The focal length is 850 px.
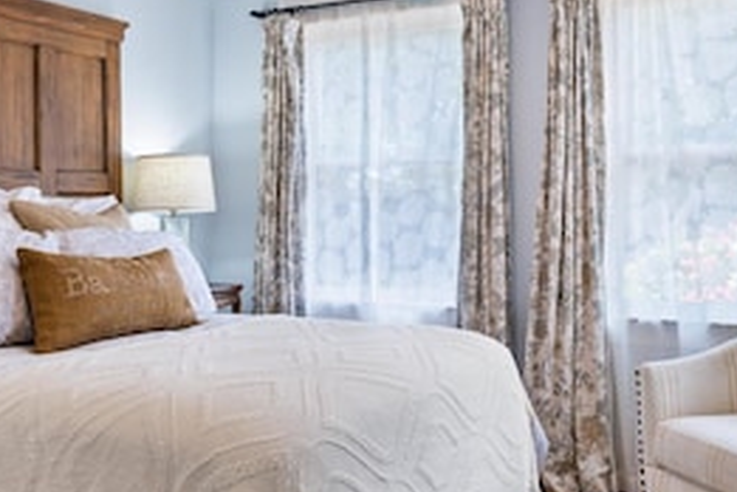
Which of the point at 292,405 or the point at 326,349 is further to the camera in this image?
the point at 326,349

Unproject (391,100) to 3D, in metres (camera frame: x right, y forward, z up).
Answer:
(0.11, 4.25, 0.72)

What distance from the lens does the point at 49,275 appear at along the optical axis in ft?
8.23

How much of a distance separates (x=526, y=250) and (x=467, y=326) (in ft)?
1.47

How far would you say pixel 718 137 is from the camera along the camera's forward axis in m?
3.52

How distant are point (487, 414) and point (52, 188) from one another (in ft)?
7.67

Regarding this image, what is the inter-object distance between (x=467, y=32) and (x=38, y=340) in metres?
2.43

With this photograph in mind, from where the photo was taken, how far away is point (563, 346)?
373 cm

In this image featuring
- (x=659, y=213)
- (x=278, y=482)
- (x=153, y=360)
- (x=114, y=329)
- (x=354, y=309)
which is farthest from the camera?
(x=354, y=309)

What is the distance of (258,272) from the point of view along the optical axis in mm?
4512

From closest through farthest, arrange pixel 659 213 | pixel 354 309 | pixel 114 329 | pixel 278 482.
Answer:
pixel 278 482, pixel 114 329, pixel 659 213, pixel 354 309

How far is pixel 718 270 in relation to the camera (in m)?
3.52

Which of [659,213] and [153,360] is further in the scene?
[659,213]

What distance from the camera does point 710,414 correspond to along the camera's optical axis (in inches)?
115

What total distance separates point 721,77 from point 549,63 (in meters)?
0.72

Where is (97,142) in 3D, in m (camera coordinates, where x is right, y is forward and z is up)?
(-1.28, 4.04, 0.48)

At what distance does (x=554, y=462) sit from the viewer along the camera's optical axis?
3703mm

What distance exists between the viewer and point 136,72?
4.31 m

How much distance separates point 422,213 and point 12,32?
1991 mm

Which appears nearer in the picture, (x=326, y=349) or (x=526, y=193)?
(x=326, y=349)

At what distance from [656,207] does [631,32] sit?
2.51ft

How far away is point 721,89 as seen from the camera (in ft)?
11.5

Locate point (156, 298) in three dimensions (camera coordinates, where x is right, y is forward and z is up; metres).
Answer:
(-0.69, 2.77, -0.17)
